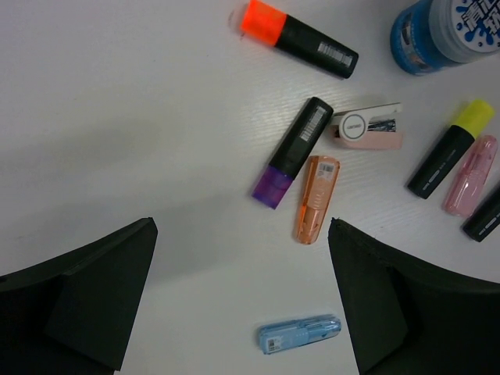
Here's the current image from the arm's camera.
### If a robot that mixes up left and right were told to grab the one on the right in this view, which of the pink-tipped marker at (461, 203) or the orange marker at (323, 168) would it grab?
The orange marker

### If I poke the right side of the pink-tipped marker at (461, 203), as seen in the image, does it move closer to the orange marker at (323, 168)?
Yes

